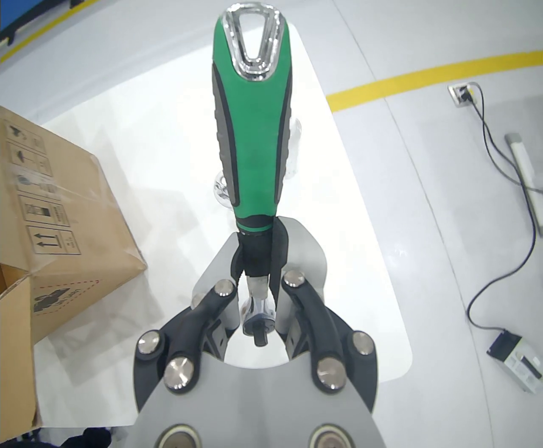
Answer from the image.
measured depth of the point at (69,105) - 119 centimeters.
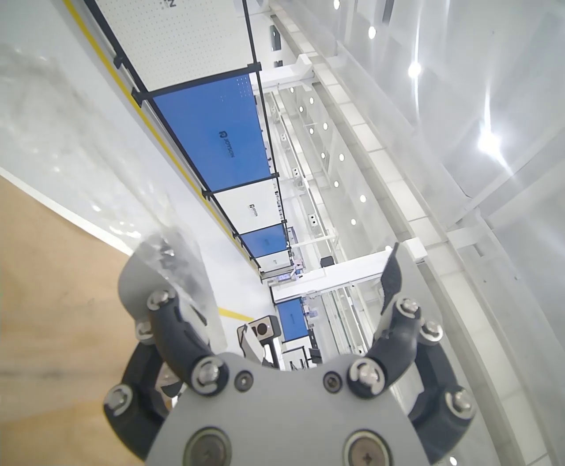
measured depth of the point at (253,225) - 412 centimeters.
